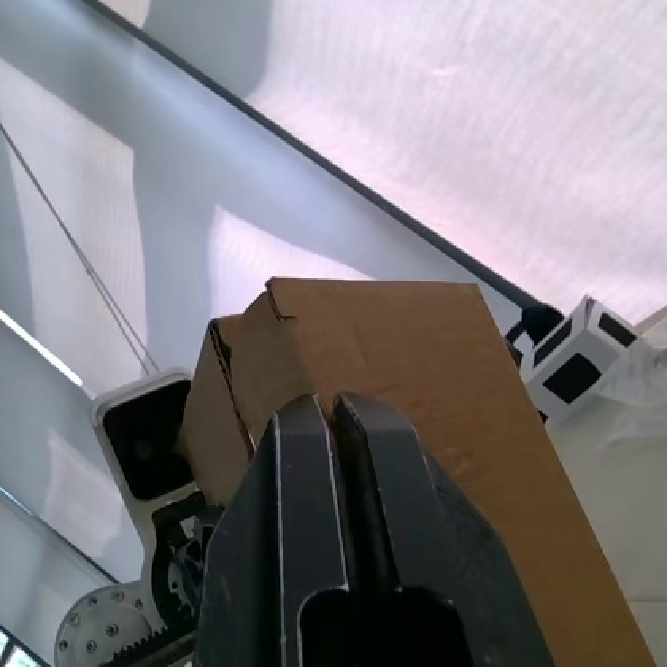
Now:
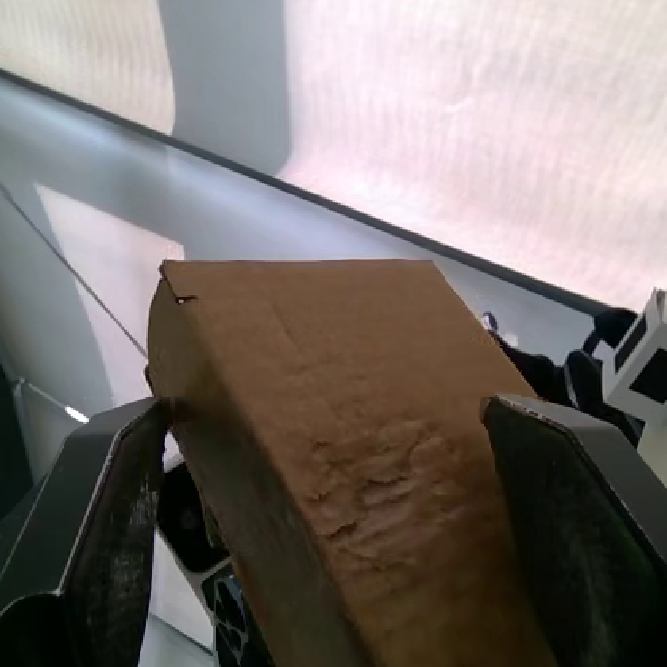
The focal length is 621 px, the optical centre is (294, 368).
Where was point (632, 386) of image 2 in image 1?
[545, 383]
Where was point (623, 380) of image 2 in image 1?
[538, 375]
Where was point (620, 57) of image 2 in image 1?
[605, 59]
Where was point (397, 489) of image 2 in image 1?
moved
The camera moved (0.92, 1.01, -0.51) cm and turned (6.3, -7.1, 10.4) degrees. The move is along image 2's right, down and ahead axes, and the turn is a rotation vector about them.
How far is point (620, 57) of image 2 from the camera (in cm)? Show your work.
Match in image 1: (605, 59)
Lens distortion: small
Corrected for the turn = (605, 59) rotated by (-6.3, 7.1, -10.4) degrees = (630, 65)
Shift in x = 630 - 620 = 10 px
Pixels from centre = 630 - 294 = 336 px
Depth = (focal length * move right - pixels from centre * move ahead) / shift = (621 * 0.92 - 336 * (-0.51)) / 10 = (571.32 - (-171.36)) / 10 = 742.68 / 10 = 74.3 cm
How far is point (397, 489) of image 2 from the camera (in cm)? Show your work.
Match in image 1: it moved, so can't triangulate
Depth by eye ~ 9.2 cm
